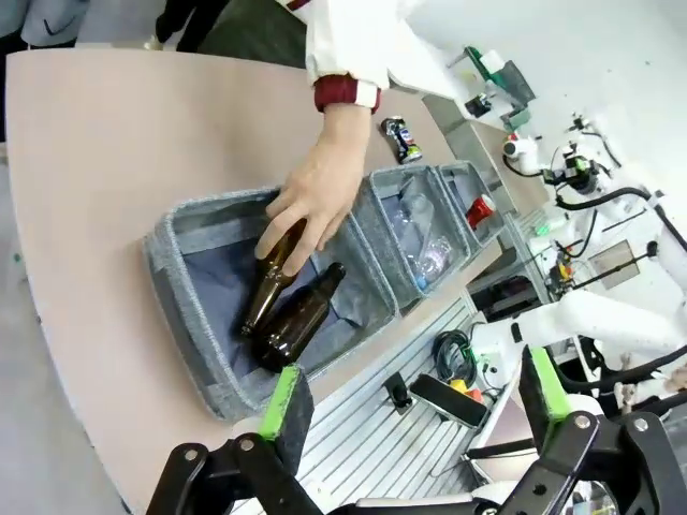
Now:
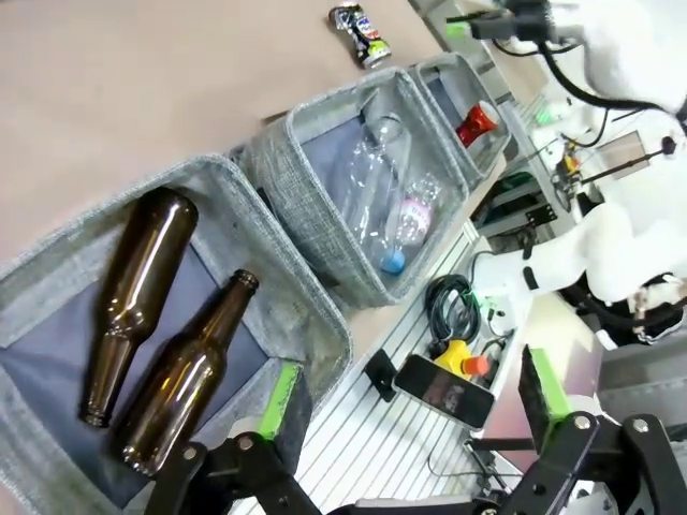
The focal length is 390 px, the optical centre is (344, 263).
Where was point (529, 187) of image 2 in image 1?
[526, 294]
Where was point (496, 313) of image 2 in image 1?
[490, 369]
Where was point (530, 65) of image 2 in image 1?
[534, 185]
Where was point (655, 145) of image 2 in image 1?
[641, 249]
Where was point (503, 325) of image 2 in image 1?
[496, 380]
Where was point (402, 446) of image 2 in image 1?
[409, 455]
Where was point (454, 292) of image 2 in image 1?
[455, 345]
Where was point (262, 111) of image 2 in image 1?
hidden
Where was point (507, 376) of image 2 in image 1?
[497, 420]
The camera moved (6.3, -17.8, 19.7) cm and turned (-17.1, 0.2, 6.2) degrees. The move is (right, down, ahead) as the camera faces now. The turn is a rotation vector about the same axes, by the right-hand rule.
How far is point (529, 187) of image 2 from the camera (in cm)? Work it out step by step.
Same point in image 1: (526, 294)
Lens distortion: too large to triangulate
Estimated depth: about 215.0 cm
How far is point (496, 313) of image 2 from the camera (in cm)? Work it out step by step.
Same point in image 1: (490, 369)
Lens distortion: too large to triangulate
Estimated depth: about 87.4 cm
